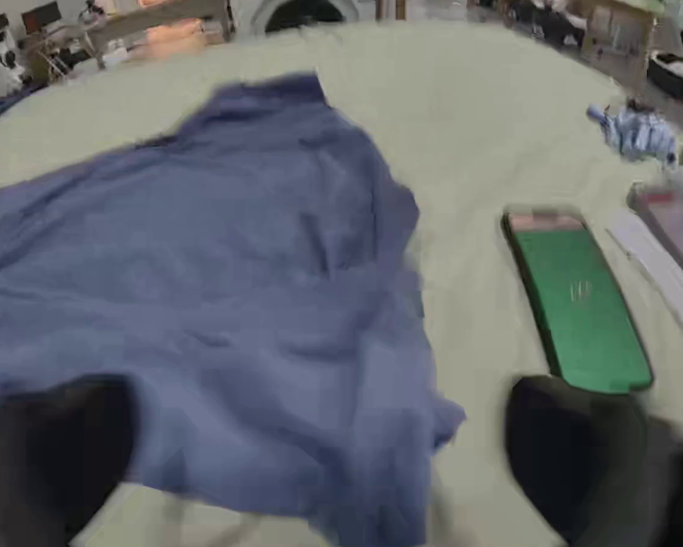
the point at column 450, row 243 distance from viewpoint (centimetres): 25.6
line length the point at column 253, row 482 to the point at column 143, row 313 (centimetres): 13.9
closer to camera (the point at column 61, row 67 vs the point at column 180, row 252): point at column 180, row 252
the point at column 143, row 313 z distance from camera (centimetres): 22.2
less depth (the point at column 419, row 59 vs the point at column 574, row 110): point at column 574, row 110
depth at the point at column 253, row 482 (centimetres): 16.2
the point at column 450, row 243 ↔ the point at column 574, row 110 distance (centimetres): 37.9
